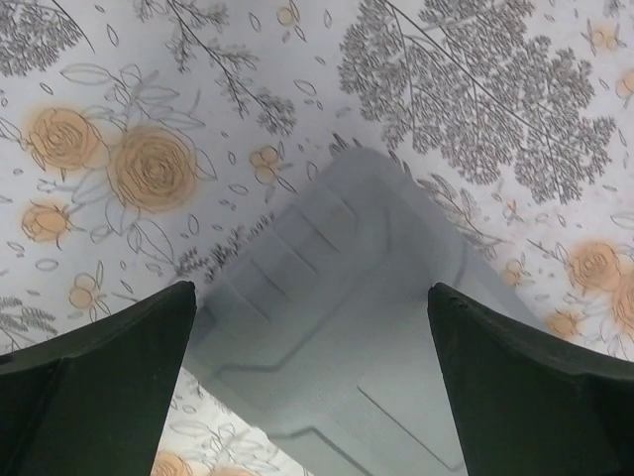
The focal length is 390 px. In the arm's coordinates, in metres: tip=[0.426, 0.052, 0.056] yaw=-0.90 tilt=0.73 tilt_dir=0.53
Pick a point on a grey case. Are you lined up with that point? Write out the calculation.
Grey case: at (311, 341)
Going straight down, the gripper lands at: (309, 291)
Offset right in the image ≈ 0.001 m
Offset up in the image ≈ -0.020 m
Image right, in the arm's axes = (cos(yaw), sin(yaw)) = (cos(-0.90), sin(-0.90)) = (0.622, -0.783)
Image up, in the arm's axes = (-sin(yaw), cos(yaw)) = (0.783, 0.622)
Move = offset right × image right + offset up × image up = 0.001 × (0.622, -0.783) + (-0.020) × (0.783, 0.622) = (-0.015, -0.013) m
New position = tip + move = (0.426, 0.052) + (-0.015, -0.013) = (0.411, 0.039) m
Length of the move = √((-0.015)² + (-0.013)²) = 0.01985 m
Lined up (within 0.02 m)? 0.01985 < 0.02, so yes
